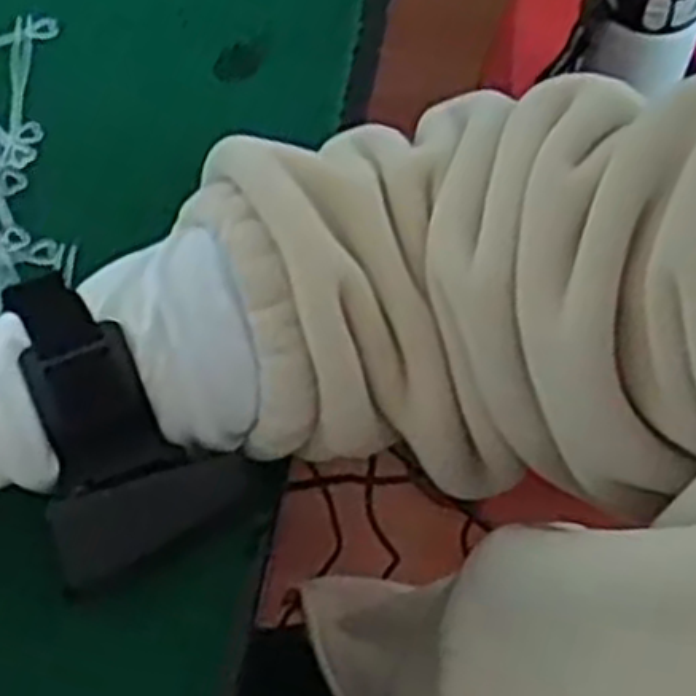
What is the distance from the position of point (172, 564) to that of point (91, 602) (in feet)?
0.103

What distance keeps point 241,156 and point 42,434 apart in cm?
11.7

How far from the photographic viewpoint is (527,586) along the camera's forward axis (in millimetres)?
376

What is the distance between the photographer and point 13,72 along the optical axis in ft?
1.720

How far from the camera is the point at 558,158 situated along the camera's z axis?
36.7 centimetres

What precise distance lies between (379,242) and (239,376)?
6.5cm

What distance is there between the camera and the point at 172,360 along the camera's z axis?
386mm

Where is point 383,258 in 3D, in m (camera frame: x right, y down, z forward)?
(0.011, -0.029, 0.391)

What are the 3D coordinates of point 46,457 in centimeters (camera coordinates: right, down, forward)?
(-10.0, 3.7, 38.1)

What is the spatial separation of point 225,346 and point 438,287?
0.074 metres

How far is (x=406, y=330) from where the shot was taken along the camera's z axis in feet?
1.301

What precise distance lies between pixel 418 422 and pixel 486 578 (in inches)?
2.33

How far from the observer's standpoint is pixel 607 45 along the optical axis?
0.817m

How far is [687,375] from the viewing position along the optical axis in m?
0.333

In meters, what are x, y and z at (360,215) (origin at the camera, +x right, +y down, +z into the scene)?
(0.004, -0.044, 0.396)

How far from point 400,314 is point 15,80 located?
23.7 cm

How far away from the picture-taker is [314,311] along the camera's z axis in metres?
0.379

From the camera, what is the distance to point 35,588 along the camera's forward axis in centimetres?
40.0
